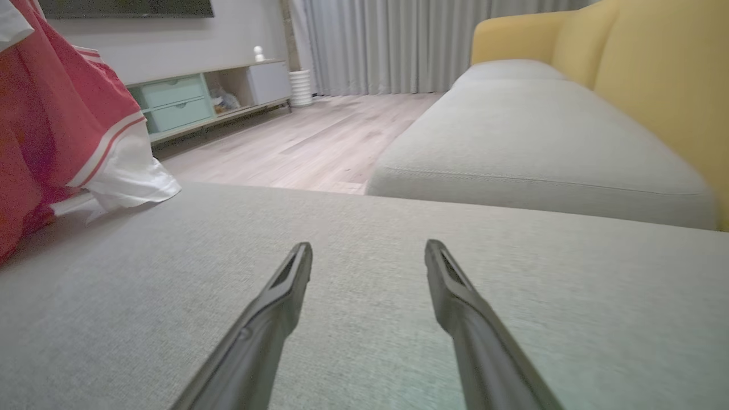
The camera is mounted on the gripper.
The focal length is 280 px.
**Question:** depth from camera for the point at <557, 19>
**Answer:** ~1978 mm

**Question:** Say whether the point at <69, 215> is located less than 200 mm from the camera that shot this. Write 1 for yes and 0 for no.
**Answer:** 0

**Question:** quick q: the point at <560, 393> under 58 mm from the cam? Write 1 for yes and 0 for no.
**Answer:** 0

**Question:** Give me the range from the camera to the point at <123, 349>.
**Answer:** ~173 mm

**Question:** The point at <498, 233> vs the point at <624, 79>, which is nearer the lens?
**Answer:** the point at <498, 233>

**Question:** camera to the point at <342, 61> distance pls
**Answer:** ~3563 mm

